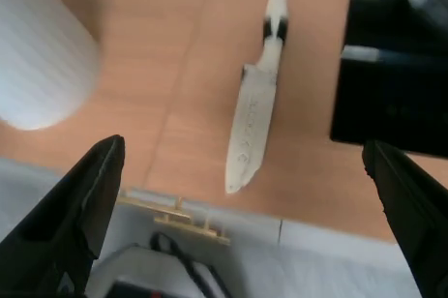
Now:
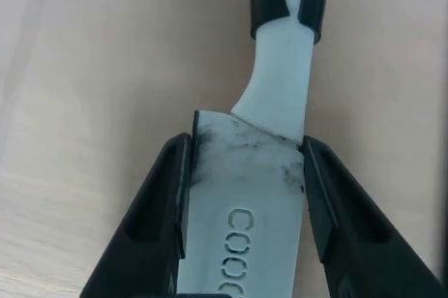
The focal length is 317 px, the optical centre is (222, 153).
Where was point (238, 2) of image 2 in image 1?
[262, 24]
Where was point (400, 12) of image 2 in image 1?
[333, 25]
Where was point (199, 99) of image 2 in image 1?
[244, 61]
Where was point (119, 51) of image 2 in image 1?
[213, 45]
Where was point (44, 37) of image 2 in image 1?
[183, 40]
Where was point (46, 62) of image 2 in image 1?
[184, 49]
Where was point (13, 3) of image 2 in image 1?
[171, 29]
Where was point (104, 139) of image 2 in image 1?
[206, 77]
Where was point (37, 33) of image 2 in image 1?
[180, 39]
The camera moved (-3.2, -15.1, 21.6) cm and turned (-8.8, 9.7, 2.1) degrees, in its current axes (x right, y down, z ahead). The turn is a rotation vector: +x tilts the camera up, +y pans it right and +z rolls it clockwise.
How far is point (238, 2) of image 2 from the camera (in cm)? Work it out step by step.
In image 1: (262, 24)
Lens distortion: small
With the camera's turn undone = (262, 24) rotated by (8.8, -9.7, -2.1) degrees = (203, -37)
Disparity in y = -37 − 2 = -39 px
Pixels from centre = -37 − 153 = -190 px
Depth = (focal length × move down − pixels from centre × move ahead) ÷ disparity = (317 × (-15.1) − (-190) × 21.6) ÷ (-39) = (-4786.7 − (-4104)) ÷ (-39) = -682.7 ÷ (-39) = 17.5 cm
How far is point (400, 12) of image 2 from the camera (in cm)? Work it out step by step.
In image 1: (333, 25)
Lens distortion: small
With the camera's turn undone = (333, 25) rotated by (8.8, -9.7, -2.1) degrees = (276, -32)
Disparity in x = 276 − 400 = -124 px
Pixels from centre = 276 − 222 = 54 px
Depth = (focal length × move right − pixels from centre × move ahead) ÷ disparity = (317 × (-3.2) − 54 × 21.6) ÷ (-124) = (-1014.4 − 1166.4) ÷ (-124) = -2180.8 ÷ (-124) = 17.6 cm
